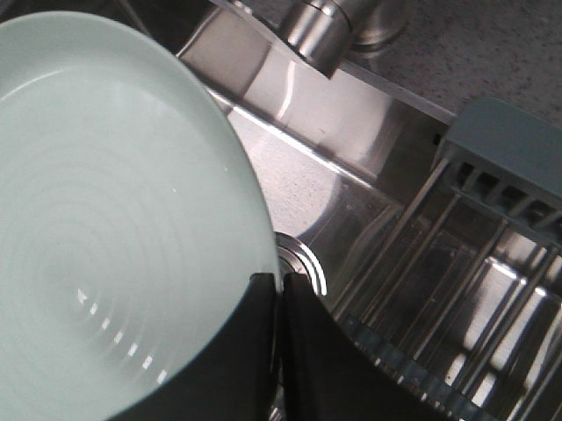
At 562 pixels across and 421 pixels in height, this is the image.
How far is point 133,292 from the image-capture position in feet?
0.494

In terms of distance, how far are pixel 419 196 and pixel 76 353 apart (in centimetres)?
21.8

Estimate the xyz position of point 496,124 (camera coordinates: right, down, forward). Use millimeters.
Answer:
(127, -43, 256)

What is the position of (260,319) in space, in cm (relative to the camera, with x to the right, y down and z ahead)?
(-0.4, 2.5, 8.9)

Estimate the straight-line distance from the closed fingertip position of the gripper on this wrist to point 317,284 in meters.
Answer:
0.356

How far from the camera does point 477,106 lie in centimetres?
26.6

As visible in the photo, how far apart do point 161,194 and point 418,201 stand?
7.51 inches

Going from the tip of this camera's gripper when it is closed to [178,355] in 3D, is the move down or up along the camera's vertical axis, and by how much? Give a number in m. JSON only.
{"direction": "down", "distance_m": 0.022}

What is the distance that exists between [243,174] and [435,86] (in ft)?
0.639

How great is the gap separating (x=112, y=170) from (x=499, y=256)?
0.388m

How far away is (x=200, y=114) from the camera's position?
13.9 centimetres

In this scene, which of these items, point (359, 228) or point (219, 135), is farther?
point (359, 228)

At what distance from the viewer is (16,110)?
0.169m

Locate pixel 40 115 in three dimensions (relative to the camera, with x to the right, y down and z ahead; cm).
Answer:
(-9.1, -3.1, 16.4)

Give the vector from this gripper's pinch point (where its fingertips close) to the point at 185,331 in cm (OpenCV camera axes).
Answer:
(-3.2, 1.4, 2.3)

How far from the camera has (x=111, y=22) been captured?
13.6cm

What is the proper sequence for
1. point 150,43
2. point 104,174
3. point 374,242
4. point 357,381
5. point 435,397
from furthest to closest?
1. point 374,242
2. point 435,397
3. point 104,174
4. point 150,43
5. point 357,381

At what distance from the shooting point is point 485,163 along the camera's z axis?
253 millimetres

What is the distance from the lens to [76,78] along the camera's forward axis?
0.520 ft

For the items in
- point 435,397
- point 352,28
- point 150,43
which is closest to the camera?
point 150,43

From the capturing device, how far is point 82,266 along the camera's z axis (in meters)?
0.157

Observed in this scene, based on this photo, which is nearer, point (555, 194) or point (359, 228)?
point (555, 194)

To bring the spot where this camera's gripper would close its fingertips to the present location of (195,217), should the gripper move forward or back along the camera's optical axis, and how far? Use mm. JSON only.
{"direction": "forward", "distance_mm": 23}

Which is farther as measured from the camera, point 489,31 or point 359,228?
point 359,228

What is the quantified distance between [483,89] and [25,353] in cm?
28.0

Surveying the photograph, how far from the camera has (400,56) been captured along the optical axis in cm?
29.0

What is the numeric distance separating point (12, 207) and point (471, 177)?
10.10 inches
